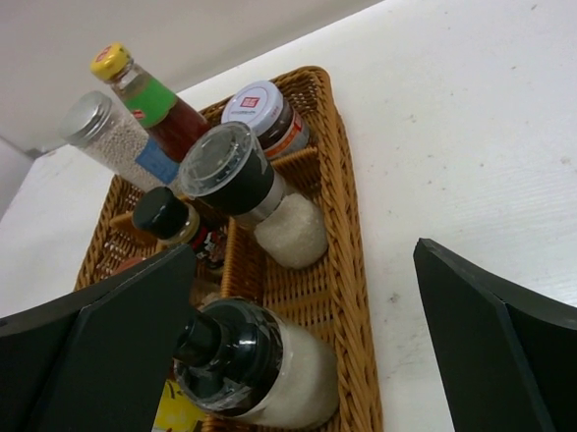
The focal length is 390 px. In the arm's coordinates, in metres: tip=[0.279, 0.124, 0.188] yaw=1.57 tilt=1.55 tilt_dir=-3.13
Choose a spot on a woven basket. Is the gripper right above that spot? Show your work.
Woven basket: pixel (321, 297)
Going straight down, the gripper lands at: (420, 361)
Offset right in the picture ~ -0.069 m
Offset up in the picture ~ 0.058 m
Picture right, in the arm's axes = (cos(yaw), sin(yaw)) = (cos(1.57), sin(1.57)) = (0.001, 1.000)
Picture up, in the arm's axes = (-sin(yaw), cos(yaw)) = (-1.000, 0.001)
Move = offset right * picture right + offset up * picture up = -0.069 * (0.001, 1.000) + 0.058 * (-1.000, 0.001) = (-0.058, -0.069) m
New position = tip + move = (0.279, 0.124) + (-0.058, -0.069) = (0.221, 0.055) m
Length of the move = sqrt((-0.058)**2 + (-0.069)**2) = 0.090 m
Lined up (within 0.02 m)? 0.090 >= 0.02, so no
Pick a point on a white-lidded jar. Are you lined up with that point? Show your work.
White-lidded jar: pixel (260, 107)
Going straight down, the gripper lands at: (420, 361)
Offset right in the picture ~ -0.074 m
Offset up in the picture ~ 0.194 m
Picture right, in the arm's axes = (cos(yaw), sin(yaw)) = (cos(1.57), sin(1.57)) = (0.001, 1.000)
Picture up, in the arm's axes = (-sin(yaw), cos(yaw)) = (-1.000, 0.001)
Move = offset right * picture right + offset up * picture up = -0.074 * (0.001, 1.000) + 0.194 * (-1.000, 0.001) = (-0.194, -0.074) m
New position = tip + move = (0.279, 0.124) + (-0.194, -0.074) = (0.085, 0.050) m
Length of the move = sqrt((-0.194)**2 + (-0.074)**2) = 0.208 m
Lined up (within 0.02 m)? 0.208 >= 0.02, so no
